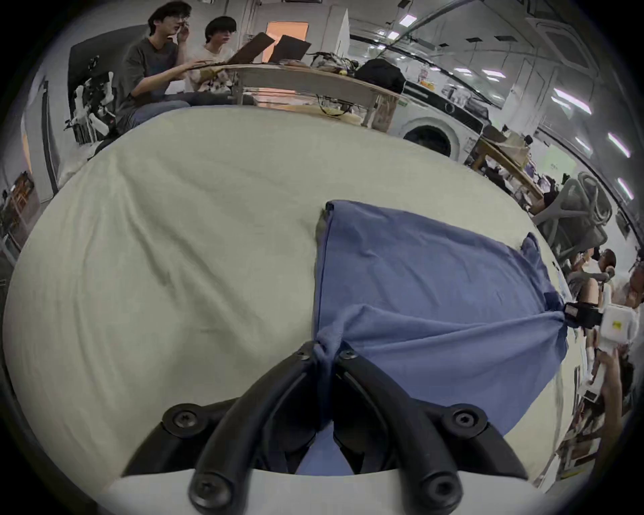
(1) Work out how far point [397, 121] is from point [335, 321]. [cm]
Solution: about 115.8 cm
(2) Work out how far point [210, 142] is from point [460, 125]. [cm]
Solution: about 125.6 cm
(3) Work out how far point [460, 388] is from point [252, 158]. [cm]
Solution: about 40.3 cm
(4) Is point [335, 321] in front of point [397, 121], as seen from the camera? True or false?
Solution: true
